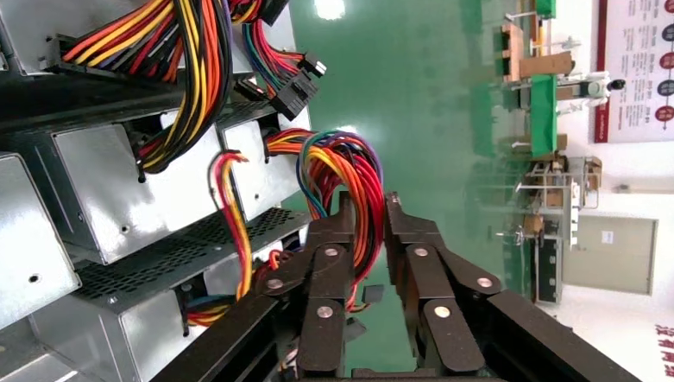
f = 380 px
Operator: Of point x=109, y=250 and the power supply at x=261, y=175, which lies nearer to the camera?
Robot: The nearer one is point x=109, y=250.
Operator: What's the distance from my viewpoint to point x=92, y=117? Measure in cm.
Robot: Its depth is about 16.5 cm.
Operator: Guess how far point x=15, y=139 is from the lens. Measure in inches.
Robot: Close to 6.1 in.
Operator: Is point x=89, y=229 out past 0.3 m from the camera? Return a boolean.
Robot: false
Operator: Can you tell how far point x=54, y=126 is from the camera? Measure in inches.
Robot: That's 6.0 in.
